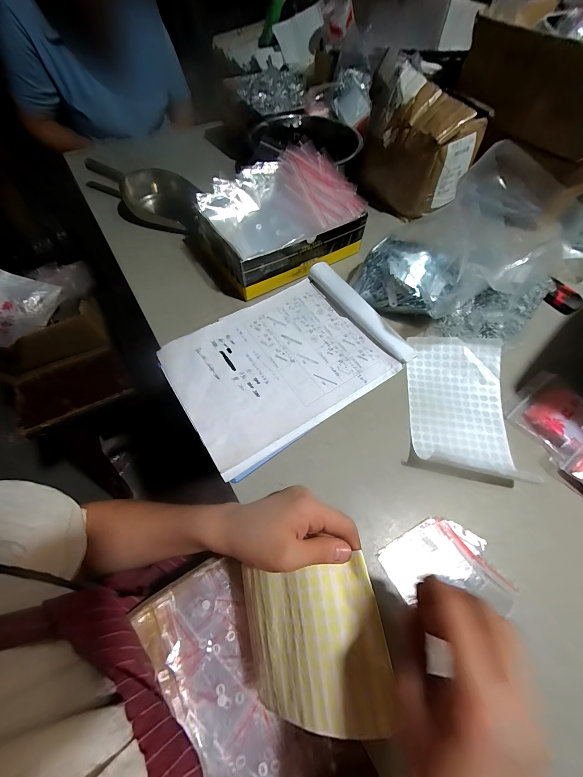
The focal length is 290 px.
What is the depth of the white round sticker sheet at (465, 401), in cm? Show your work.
Edges: (474, 340), (474, 473)
Real span ≈ 17.8 cm
Span in the image = 473 − 340 = 133 px
Distance from the camera = focal length × real span ÷ span in the image = 290 × 17.8 ÷ 133 = 38.8 cm
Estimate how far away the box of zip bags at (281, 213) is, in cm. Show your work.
Edges: (204, 250), (353, 185)
Real span ≈ 28.2 cm
Span in the image = √((353 − 204)² + (250 − 185)²) = 163 px
Distance from the camera = focal length × real span ÷ span in the image = 290 × 28.2 ÷ 163 = 50.2 cm
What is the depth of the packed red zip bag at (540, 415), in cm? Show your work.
Edges: (517, 394), (582, 454)
Real span ≈ 11.8 cm
Span in the image = √((582 − 517)² + (454 − 394)²) = 88 px
Distance from the camera = focal length × real span ÷ span in the image = 290 × 11.8 ÷ 88 = 38.9 cm
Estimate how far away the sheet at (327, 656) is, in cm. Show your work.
Edges: (356, 550), (356, 740)
Real span ≈ 17.4 cm
Span in the image = 740 − 550 = 190 px
Distance from the camera = focal length × real span ÷ span in the image = 290 × 17.4 ÷ 190 = 26.6 cm
